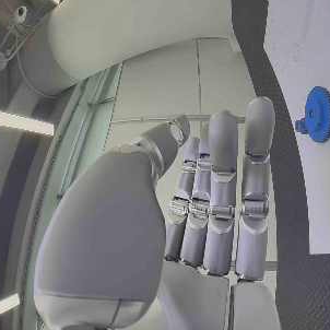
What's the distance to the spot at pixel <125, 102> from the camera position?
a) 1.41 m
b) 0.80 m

a)

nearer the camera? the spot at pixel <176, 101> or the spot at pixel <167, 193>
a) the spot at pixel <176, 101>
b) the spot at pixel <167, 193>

b)

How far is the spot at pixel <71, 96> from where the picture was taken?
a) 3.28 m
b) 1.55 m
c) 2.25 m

b)

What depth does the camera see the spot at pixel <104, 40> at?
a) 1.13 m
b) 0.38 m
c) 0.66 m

a)

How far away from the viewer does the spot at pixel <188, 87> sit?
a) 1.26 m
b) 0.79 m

a)

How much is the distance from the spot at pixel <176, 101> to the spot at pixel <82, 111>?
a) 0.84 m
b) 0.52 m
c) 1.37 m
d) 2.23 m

c)

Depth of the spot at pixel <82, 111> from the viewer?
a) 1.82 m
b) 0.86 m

a)

